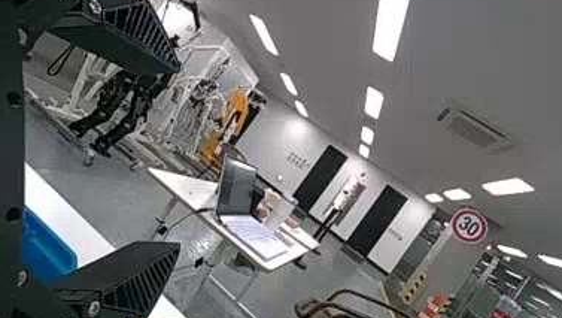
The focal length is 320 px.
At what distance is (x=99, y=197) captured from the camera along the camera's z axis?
99.77 inches

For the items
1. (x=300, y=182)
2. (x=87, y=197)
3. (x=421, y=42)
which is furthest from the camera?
(x=300, y=182)

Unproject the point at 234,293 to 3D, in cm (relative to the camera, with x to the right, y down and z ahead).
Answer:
(-34.4, 101.0, 245.8)

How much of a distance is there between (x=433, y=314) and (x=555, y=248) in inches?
139.51

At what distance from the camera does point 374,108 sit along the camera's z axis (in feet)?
17.933

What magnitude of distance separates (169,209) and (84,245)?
851 millimetres

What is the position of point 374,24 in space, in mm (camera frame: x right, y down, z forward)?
(999, -1425, 3363)

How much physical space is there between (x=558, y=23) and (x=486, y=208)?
5286 mm

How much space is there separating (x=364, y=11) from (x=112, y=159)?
3.036 meters

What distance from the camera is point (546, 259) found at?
22.059 ft

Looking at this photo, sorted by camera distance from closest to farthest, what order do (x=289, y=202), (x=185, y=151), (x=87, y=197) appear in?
(x=289, y=202)
(x=87, y=197)
(x=185, y=151)

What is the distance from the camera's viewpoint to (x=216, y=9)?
241.69 inches

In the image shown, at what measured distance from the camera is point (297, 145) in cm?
850.4

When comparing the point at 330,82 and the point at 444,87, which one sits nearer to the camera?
the point at 444,87

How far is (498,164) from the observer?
14.223 feet

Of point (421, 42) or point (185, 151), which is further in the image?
point (185, 151)

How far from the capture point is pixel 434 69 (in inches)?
132.17

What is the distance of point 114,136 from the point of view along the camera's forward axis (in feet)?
10.815

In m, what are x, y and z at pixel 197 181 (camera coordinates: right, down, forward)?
(-0.394, 0.106, 1.557)

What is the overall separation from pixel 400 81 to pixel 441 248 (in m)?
4.839

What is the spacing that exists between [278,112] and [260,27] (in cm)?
320.1

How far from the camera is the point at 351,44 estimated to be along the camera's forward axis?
4.072m

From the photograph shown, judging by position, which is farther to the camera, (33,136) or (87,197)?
(33,136)
